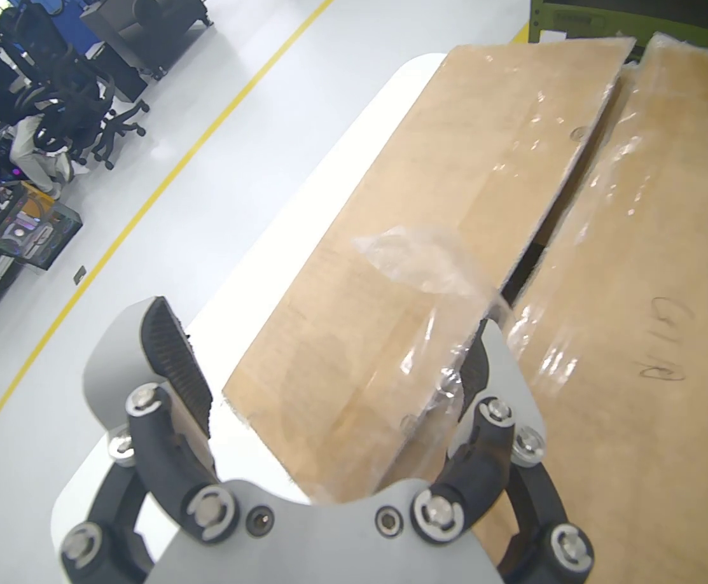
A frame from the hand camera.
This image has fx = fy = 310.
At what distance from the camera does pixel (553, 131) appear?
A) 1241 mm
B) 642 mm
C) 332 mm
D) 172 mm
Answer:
D) 172 mm
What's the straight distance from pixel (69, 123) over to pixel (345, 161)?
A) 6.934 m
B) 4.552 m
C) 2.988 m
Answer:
C) 2.988 m
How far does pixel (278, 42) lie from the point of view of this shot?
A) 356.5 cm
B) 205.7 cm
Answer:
B) 205.7 cm
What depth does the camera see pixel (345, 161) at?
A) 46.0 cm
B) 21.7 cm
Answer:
A) 46.0 cm
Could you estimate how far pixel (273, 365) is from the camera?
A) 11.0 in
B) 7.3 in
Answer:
B) 7.3 in
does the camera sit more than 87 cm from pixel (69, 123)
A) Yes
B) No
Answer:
A) Yes
